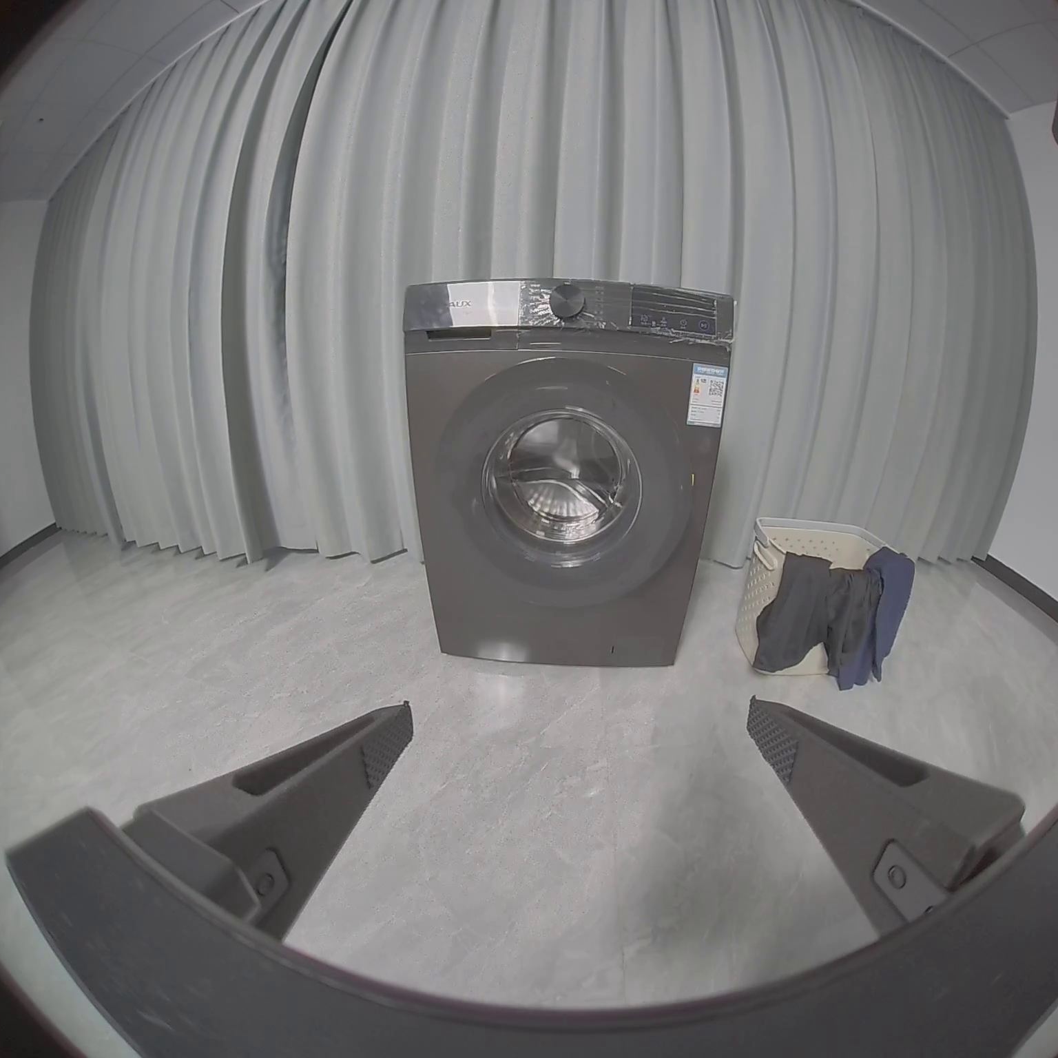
Before I do anything, I need to know how wide the dark grey washing machine at (559,471) is. -> 0.575 meters
Next, the distance between the black garment at (816,612) and the navy garment at (882,608). -> 0.192 meters
